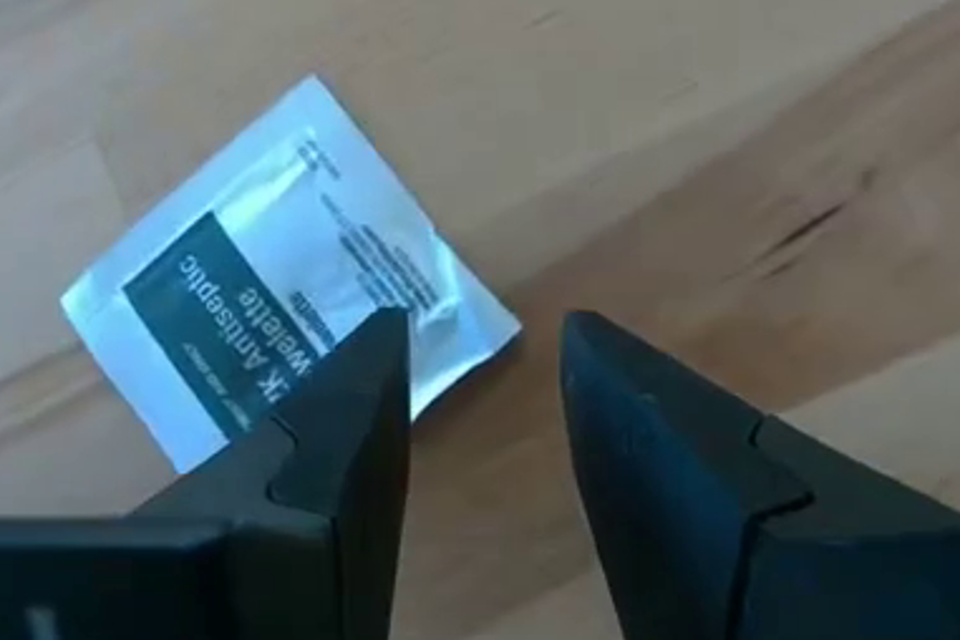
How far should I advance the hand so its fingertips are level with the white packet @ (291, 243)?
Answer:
2.3cm forward.
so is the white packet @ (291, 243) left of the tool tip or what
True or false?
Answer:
true
